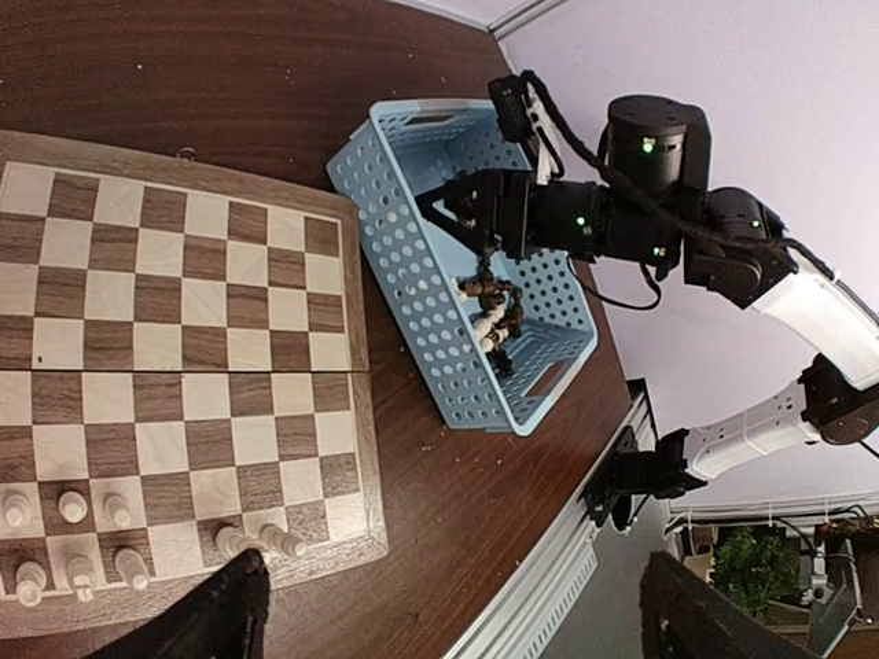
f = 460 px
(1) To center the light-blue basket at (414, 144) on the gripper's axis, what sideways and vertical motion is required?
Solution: 1.8 inches left, 3.5 inches up
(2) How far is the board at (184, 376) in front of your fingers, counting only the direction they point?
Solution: 5.8 inches
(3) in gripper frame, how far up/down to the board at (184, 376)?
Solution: 1.3 inches down
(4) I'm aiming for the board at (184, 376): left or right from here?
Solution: left
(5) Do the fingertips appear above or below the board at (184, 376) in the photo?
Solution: below
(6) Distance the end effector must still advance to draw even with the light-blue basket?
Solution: 17.2 inches
